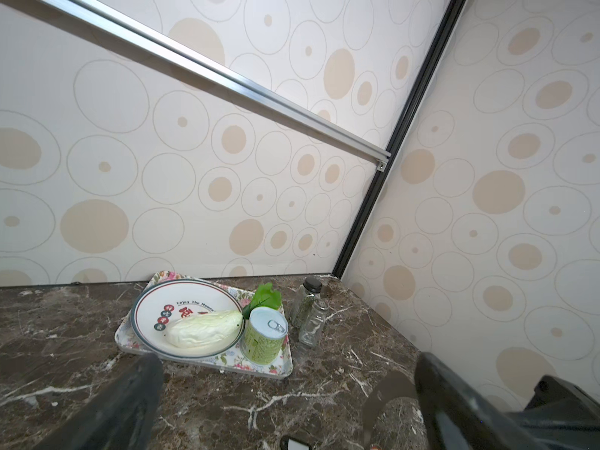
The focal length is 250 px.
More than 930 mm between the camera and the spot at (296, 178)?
No.
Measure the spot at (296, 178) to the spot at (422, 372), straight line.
The distance is about 640 mm.
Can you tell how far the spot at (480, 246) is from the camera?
About 689 mm from the camera.
